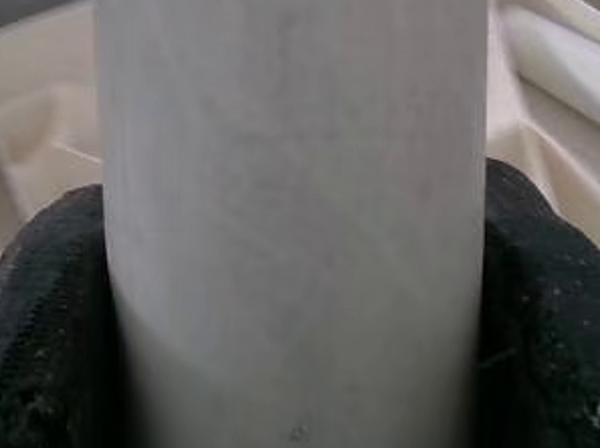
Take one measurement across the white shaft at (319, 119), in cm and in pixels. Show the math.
Physical span ≈ 3.1 cm
Edge pixels: (104, 119), (483, 119)
Span in the image = 483 − 104 = 379 px
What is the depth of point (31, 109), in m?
0.313
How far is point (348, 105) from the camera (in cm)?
6.1
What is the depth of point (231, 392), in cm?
6.6
